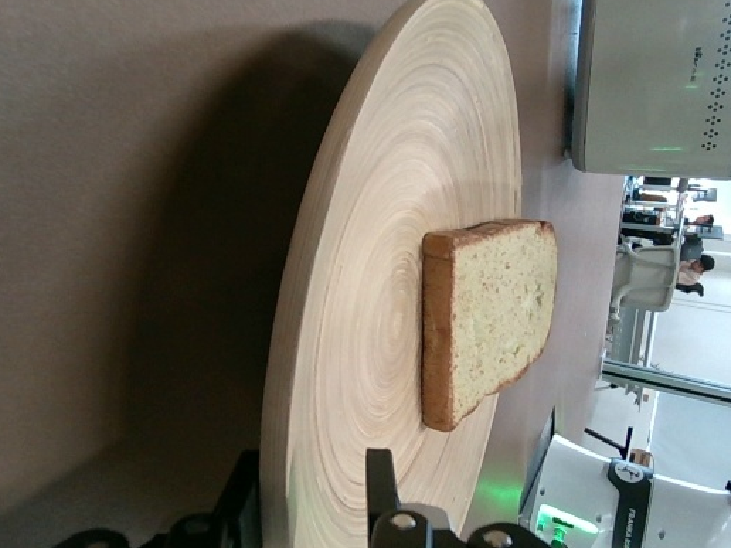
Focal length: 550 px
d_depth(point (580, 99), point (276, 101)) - 40.3cm
